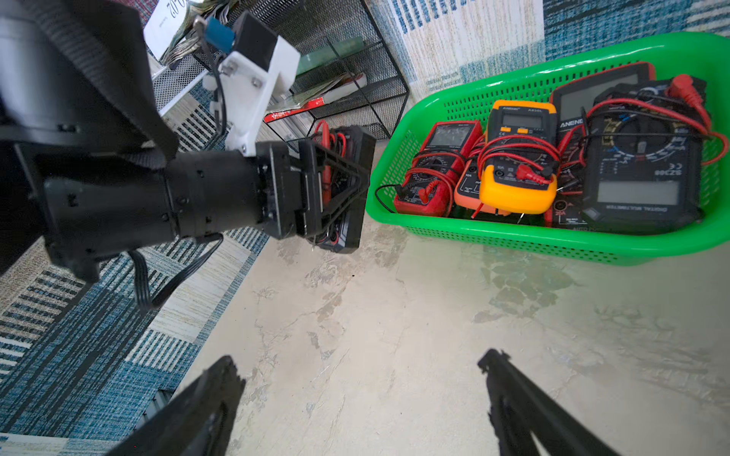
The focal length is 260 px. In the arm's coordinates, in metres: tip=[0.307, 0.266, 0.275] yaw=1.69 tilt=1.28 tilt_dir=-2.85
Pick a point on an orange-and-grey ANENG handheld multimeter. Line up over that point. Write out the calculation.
Orange-and-grey ANENG handheld multimeter: pixel (518, 160)
Where the gripper would land: (495, 450)
Offset right in the picture ≈ 0.117 m
Offset up in the picture ≈ 0.202 m
Picture right, in the arm's axes = (cos(yaw), sin(yaw)) = (cos(1.69), sin(1.69)) = (-0.119, 0.993)
Picture up, in the arm's axes = (-sin(yaw), cos(yaw)) = (-0.993, -0.119)
Move = offset right × picture right + offset up × picture up = 0.117 × (-0.119, 0.993) + 0.202 × (-0.993, -0.119) = (-0.215, 0.092) m
Goal = tip + move = (0.307, 0.266) + (-0.215, 0.092) = (0.092, 0.358) m
Distance to move = √((-0.215)² + 0.092²) = 0.234 m
Lined up to begin with (within 0.02 m)? 0.234 ≥ 0.02, so no
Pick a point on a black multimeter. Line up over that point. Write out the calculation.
Black multimeter: pixel (642, 171)
Where the gripper would land: (495, 450)
Offset right in the picture ≈ 0.188 m
Offset up in the picture ≈ 0.148 m
Picture right, in the arm's axes = (cos(yaw), sin(yaw)) = (cos(1.69), sin(1.69)) = (-0.119, 0.993)
Picture up, in the arm's axes = (-sin(yaw), cos(yaw)) = (-0.993, -0.119)
Move = offset right × picture right + offset up × picture up = 0.188 × (-0.119, 0.993) + 0.148 × (-0.993, -0.119) = (-0.169, 0.169) m
Goal = tip + move = (0.307, 0.266) + (-0.169, 0.169) = (0.138, 0.435) m
Distance to move = √((-0.169)² + 0.169²) = 0.239 m
Lined up to begin with (within 0.02 m)? 0.239 ≥ 0.02, so no
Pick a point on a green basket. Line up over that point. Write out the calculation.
Green basket: pixel (581, 246)
Where the gripper would land: (495, 450)
Offset right in the picture ≈ 0.130 m
Offset up in the picture ≈ 0.117 m
Picture right, in the arm's axes = (cos(yaw), sin(yaw)) = (cos(1.69), sin(1.69)) = (-0.119, 0.993)
Picture up, in the arm's axes = (-sin(yaw), cos(yaw)) = (-0.993, -0.119)
Move = offset right × picture right + offset up × picture up = 0.130 × (-0.119, 0.993) + 0.117 × (-0.993, -0.119) = (-0.132, 0.115) m
Goal = tip + move = (0.307, 0.266) + (-0.132, 0.115) = (0.175, 0.381) m
Distance to move = √((-0.132)² + 0.115²) = 0.175 m
Lined up to begin with (within 0.02 m)? 0.175 ≥ 0.02, so no
